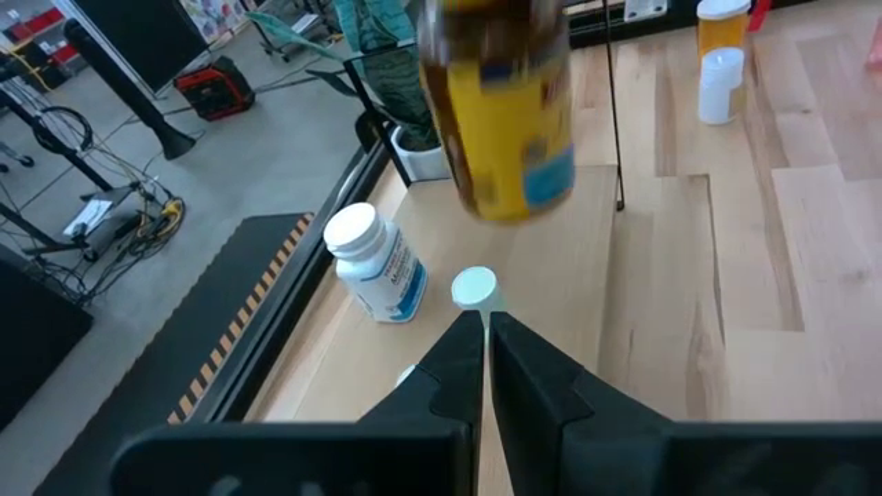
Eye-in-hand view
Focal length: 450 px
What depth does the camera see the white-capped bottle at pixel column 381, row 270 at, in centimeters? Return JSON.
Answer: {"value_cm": 29.9}
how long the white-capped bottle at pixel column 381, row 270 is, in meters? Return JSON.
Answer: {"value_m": 0.092}
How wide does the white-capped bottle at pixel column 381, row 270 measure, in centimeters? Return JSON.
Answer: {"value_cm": 5.0}
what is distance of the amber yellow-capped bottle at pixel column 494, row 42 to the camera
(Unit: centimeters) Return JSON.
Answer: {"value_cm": 18.5}
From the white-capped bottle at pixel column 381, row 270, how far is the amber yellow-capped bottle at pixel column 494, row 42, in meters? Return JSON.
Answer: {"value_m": 0.164}
